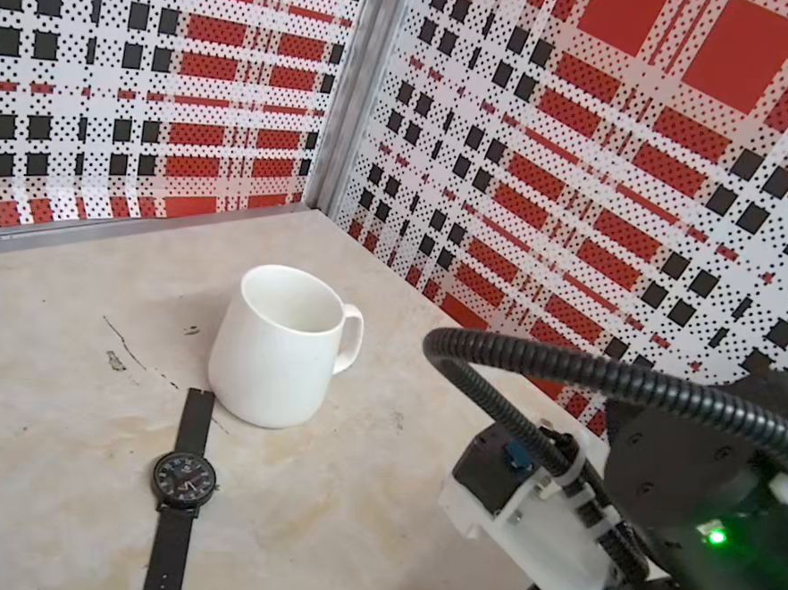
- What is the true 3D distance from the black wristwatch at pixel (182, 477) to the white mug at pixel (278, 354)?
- 99 millimetres
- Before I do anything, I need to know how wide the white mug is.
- 89 millimetres
